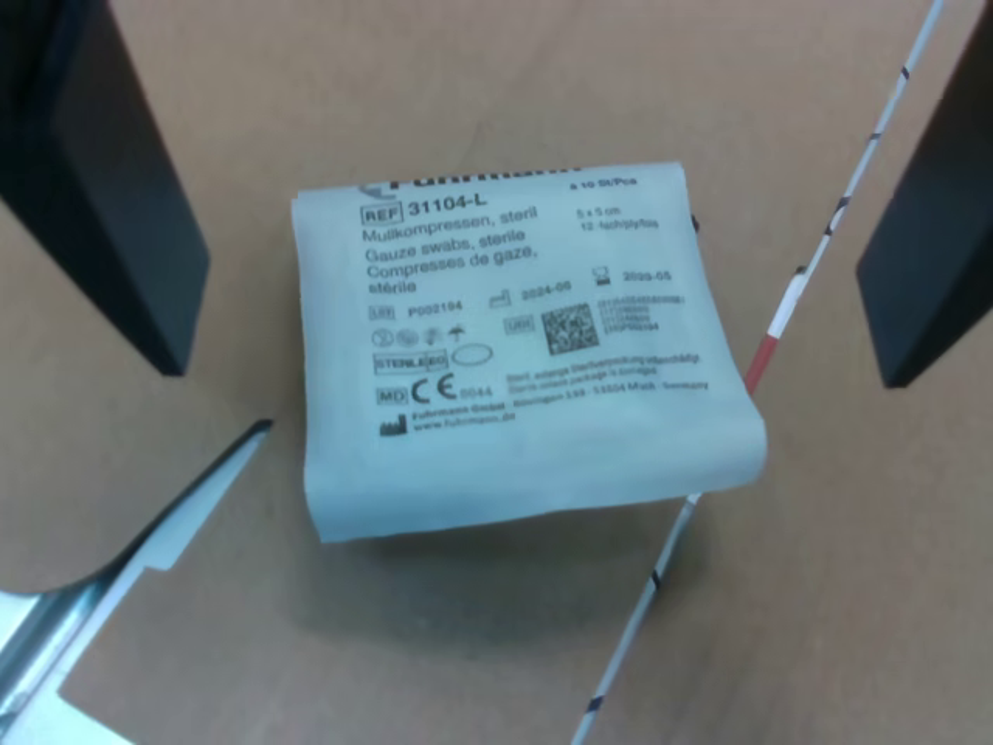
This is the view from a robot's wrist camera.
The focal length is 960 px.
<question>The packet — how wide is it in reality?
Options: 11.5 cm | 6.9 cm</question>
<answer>6.9 cm</answer>
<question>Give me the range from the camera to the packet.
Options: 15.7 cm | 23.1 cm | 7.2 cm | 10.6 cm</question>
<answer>15.7 cm</answer>
